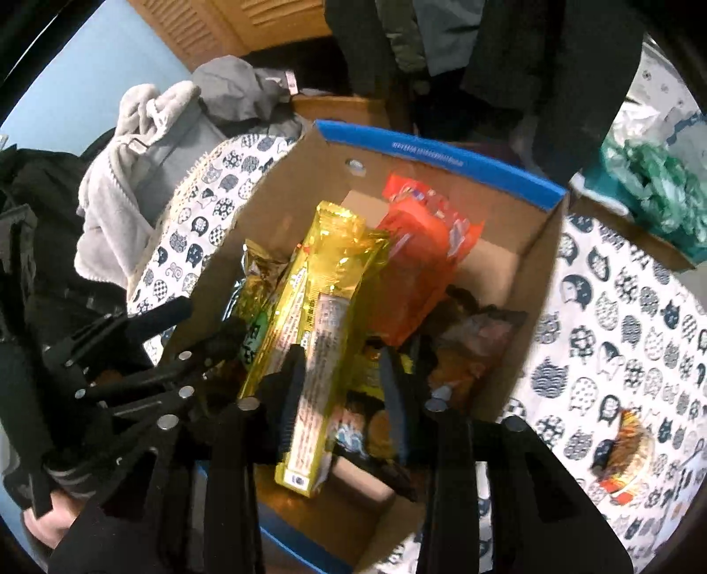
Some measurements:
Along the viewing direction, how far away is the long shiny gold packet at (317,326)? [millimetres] 145
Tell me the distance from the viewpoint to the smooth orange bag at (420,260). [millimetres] 169
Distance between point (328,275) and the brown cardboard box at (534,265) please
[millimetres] 154
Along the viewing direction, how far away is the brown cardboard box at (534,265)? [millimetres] 167
